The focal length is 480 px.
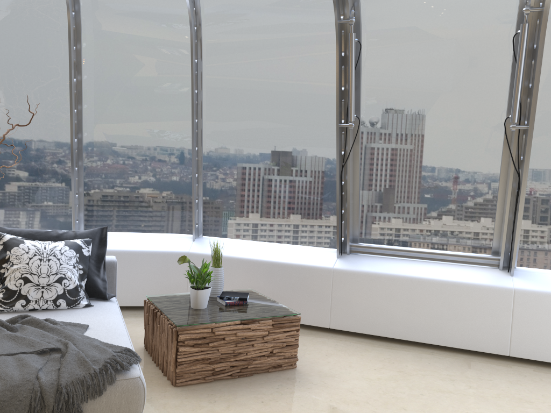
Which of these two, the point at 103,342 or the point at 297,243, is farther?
the point at 297,243

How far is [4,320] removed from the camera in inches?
116

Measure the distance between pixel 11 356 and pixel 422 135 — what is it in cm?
360

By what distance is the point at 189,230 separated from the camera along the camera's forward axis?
18.1 feet

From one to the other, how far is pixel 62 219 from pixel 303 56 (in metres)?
3.08

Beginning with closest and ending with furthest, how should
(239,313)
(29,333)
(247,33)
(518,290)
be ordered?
(29,333) → (239,313) → (518,290) → (247,33)

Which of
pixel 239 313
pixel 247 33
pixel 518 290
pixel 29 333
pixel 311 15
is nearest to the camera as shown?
pixel 29 333

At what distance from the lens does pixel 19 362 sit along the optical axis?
2263mm

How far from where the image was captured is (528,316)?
12.9ft

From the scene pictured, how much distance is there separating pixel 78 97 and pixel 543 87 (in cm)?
425

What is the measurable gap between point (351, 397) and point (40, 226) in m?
3.78

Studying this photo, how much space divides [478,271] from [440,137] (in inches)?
49.3

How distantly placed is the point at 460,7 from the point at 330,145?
1615mm

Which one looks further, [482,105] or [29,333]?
[482,105]

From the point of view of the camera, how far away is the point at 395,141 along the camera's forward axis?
175 inches

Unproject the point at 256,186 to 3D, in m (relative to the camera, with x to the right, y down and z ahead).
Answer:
(-0.20, -0.21, 5.09)

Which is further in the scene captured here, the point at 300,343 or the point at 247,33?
the point at 247,33

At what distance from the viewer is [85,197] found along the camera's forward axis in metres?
5.14

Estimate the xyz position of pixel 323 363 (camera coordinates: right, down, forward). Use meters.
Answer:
(0.37, 1.24, 3.76)

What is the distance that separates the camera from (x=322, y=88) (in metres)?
4.53

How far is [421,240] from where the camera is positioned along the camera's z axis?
4.66m

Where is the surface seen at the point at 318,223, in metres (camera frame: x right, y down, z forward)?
(0.45, 0.18, 4.98)

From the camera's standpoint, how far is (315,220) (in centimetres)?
498
